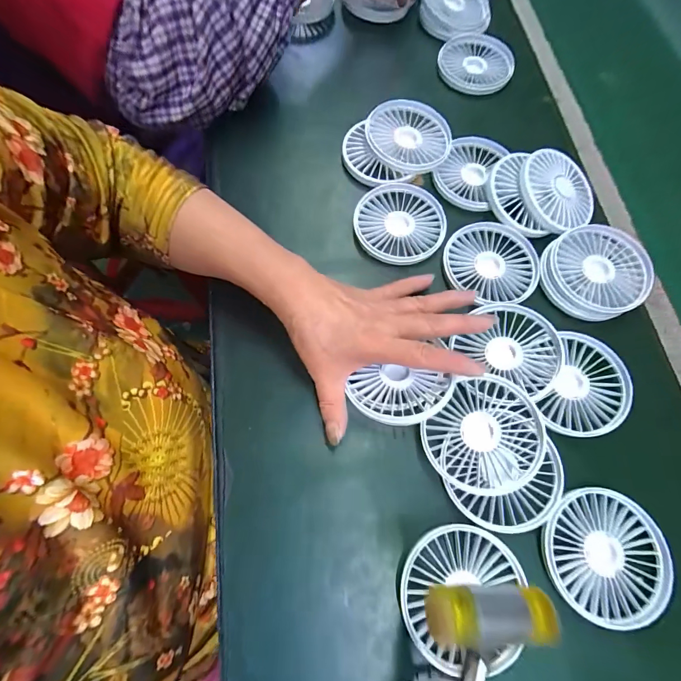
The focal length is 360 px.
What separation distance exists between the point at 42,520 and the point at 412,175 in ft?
1.25

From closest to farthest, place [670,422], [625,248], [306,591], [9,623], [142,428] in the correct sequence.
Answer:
[9,623] → [142,428] → [306,591] → [625,248] → [670,422]

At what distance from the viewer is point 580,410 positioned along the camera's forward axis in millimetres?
297

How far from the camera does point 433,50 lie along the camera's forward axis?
1.462 feet

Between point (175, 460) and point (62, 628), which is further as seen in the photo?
point (175, 460)

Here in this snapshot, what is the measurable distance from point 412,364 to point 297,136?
29.4 cm

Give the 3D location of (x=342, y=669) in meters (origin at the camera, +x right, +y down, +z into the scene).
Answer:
(0.001, 0.226, 0.246)

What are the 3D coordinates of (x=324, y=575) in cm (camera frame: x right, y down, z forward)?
(-1.2, 17.2, 26.3)

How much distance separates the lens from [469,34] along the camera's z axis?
0.45 m

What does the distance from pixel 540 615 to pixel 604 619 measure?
0.13 meters

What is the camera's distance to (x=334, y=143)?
392mm

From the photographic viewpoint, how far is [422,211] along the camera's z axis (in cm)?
36.4

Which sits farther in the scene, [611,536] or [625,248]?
[625,248]

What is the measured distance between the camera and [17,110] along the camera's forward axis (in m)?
0.21

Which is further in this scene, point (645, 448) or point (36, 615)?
point (645, 448)

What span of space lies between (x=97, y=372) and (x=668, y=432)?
94.3 cm

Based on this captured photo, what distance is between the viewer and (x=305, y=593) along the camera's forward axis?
261 millimetres

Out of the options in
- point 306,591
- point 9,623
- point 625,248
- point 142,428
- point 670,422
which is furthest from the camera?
point 670,422

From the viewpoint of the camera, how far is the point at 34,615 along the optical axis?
0.15 meters

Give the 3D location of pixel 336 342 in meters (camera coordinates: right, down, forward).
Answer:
(-0.003, 0.001, 0.263)

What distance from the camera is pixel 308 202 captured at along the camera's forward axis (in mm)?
375

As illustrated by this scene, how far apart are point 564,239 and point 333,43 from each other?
380mm

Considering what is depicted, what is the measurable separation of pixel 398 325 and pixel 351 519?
0.15 meters
